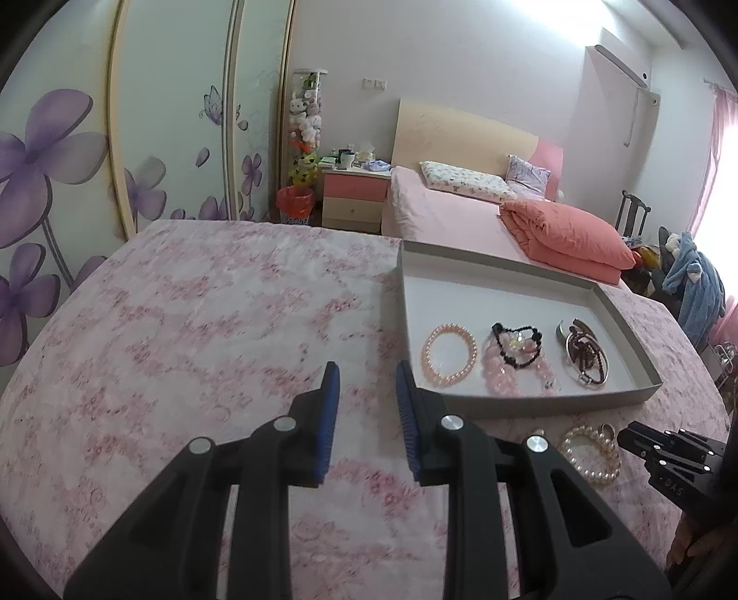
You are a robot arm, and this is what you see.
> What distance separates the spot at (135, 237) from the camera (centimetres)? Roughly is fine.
approx. 34 cm
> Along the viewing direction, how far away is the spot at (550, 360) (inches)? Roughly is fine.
approx. 10 in
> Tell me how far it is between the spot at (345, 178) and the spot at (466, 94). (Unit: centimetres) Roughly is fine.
approx. 118 cm
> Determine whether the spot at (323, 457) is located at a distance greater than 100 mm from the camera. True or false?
false
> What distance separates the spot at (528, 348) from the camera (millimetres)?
approx. 245 mm
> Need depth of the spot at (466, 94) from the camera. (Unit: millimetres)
approx. 1648 mm
